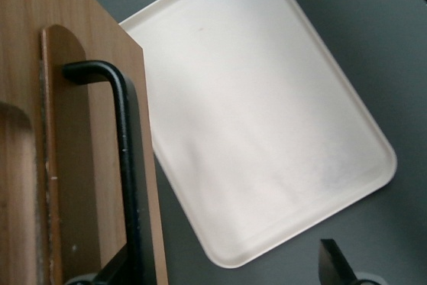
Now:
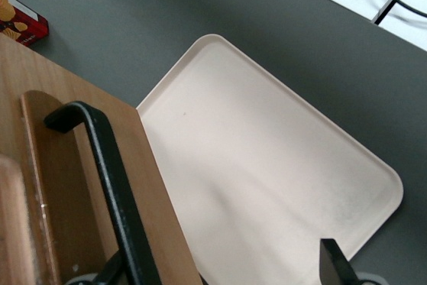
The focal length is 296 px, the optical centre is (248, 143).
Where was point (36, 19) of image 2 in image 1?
out of view
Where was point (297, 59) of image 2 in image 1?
[336, 11]
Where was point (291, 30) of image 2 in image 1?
out of view
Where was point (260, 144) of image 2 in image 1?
[272, 85]
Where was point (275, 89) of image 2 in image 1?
[304, 35]
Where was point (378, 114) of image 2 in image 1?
[396, 94]
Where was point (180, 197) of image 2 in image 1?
[174, 114]
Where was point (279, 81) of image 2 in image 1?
[311, 28]
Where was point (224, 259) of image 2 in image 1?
[203, 186]
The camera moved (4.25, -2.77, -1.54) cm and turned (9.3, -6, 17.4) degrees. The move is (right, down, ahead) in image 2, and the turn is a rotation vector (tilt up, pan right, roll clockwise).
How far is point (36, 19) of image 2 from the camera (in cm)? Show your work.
Same point in image 1: out of view, so can't triangulate
Depth by eye ≈ 56.7 cm
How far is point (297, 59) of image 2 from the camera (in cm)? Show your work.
Same point in image 1: (336, 11)
Lens distortion: small
With the camera's turn undone = (336, 11) rotated by (-9.3, 6, -17.4) degrees = (328, 38)
Parallax in x = 328 - 297 = 31 px
Pixels from centre = 328 - 248 = 80 px
Depth = (focal length * move right - pixels from centre * move ahead) / parallax = (296 * 4.25 - 80 * (-1.54)) / 31 = (1258 - (-123.2)) / 31 = 1381.2 / 31 = 44.6 cm
